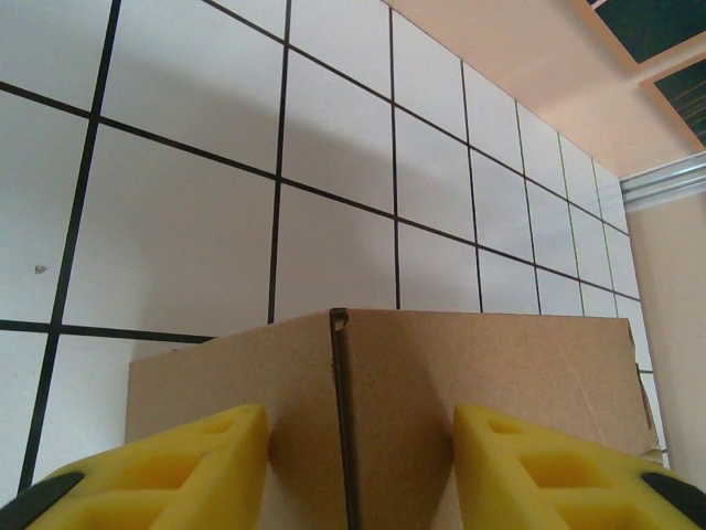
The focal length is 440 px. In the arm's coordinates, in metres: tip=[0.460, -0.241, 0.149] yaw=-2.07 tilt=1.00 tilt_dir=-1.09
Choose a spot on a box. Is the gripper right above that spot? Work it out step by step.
Box: pixel (359, 387)
Going straight down, the gripper lands at: (357, 426)
Error right in the picture ~ -0.010 m
Error up in the picture ~ 0.008 m
Picture right, in the arm's axes = (cos(yaw), sin(yaw)) = (cos(-2.07), sin(-2.07)) = (-0.479, -0.878)
Picture up, in the arm's axes = (-sin(yaw), cos(yaw)) = (0.878, -0.479)
Move = error right * picture right + error up * picture up = -0.010 * (-0.479, -0.878) + 0.008 * (0.878, -0.479) = (0.012, 0.005) m
Target = tip + move = (0.460, -0.241) + (0.012, 0.005) = (0.472, -0.236) m
Distance to move = sqrt(0.012**2 + 0.005**2) = 0.013 m
Lined up (within 0.02 m)? 0.013 < 0.02, so yes
